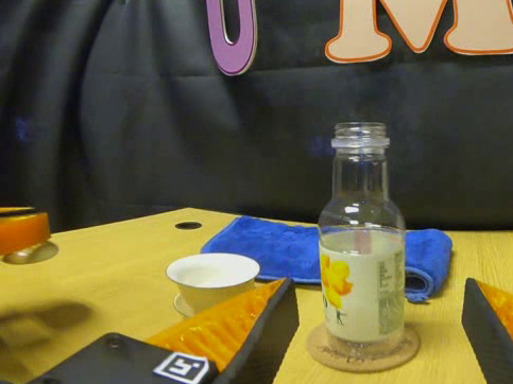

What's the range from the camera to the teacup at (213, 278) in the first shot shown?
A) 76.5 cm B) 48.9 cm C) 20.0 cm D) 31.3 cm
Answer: D
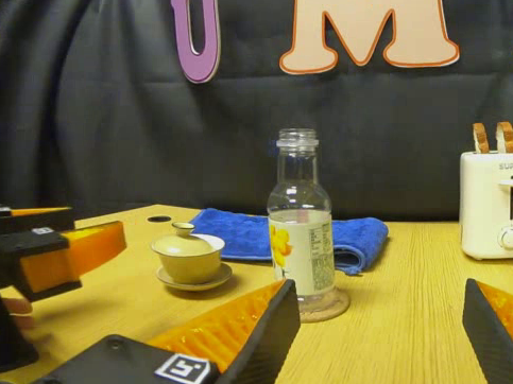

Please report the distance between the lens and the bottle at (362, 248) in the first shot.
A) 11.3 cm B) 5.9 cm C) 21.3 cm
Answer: C
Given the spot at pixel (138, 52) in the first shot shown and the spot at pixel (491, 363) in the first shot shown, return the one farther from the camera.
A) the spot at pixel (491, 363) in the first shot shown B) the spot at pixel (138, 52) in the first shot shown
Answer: B
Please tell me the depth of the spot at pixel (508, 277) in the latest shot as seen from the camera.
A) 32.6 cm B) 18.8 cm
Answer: A
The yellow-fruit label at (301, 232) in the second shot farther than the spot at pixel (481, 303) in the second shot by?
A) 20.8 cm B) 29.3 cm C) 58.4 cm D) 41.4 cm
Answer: A
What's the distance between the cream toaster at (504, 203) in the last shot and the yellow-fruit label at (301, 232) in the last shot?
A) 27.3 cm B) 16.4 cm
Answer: A
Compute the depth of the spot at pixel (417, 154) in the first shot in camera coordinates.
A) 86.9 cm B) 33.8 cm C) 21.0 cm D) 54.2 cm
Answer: D
